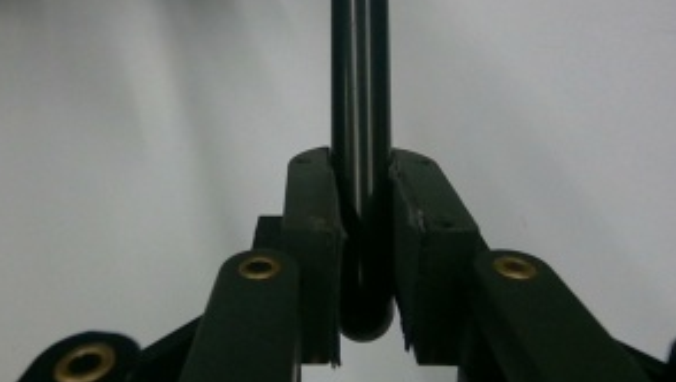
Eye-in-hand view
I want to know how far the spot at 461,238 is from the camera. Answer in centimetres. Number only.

7.4

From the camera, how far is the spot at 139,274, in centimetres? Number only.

18.7

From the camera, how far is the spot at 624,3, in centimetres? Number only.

24.3

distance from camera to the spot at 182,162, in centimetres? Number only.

20.9

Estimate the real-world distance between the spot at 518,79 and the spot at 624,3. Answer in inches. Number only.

2.9

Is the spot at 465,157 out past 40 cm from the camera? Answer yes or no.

no

